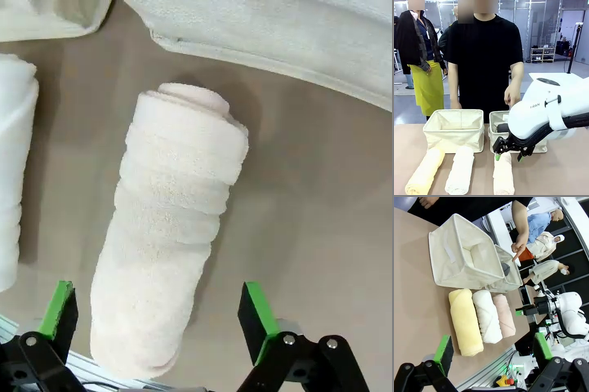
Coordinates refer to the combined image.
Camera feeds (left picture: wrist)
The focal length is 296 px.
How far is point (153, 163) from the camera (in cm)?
15.7
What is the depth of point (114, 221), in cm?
18.1
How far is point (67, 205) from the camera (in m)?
0.25
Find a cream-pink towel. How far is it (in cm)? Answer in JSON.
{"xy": [170, 237], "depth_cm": 16.5}
